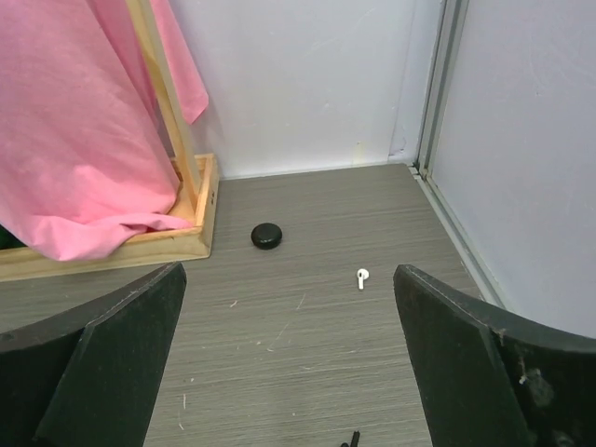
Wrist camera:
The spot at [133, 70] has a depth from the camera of 56 cm.
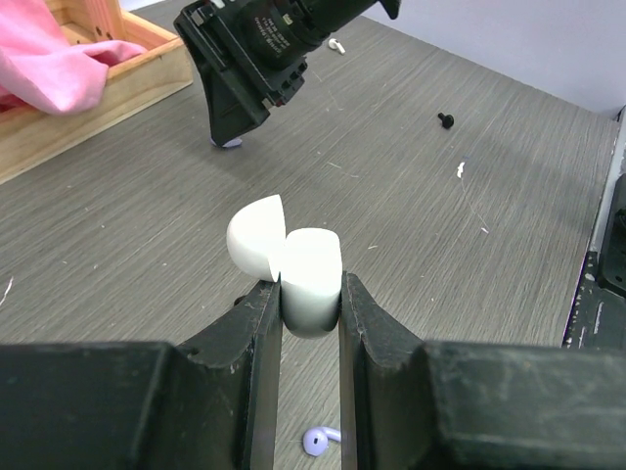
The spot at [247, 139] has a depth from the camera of 43 cm.
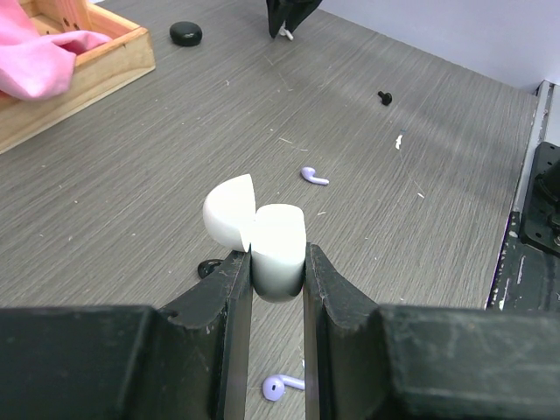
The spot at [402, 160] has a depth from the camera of 42 cm.
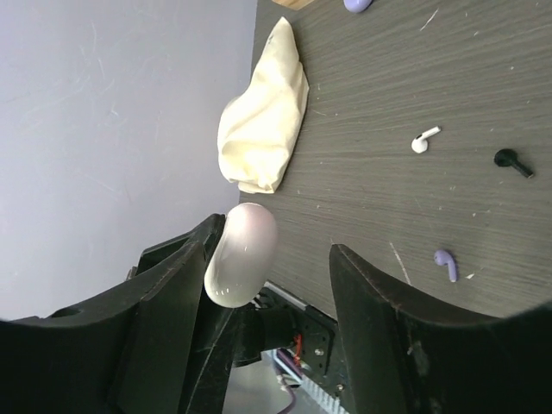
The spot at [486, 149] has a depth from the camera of 31 cm.
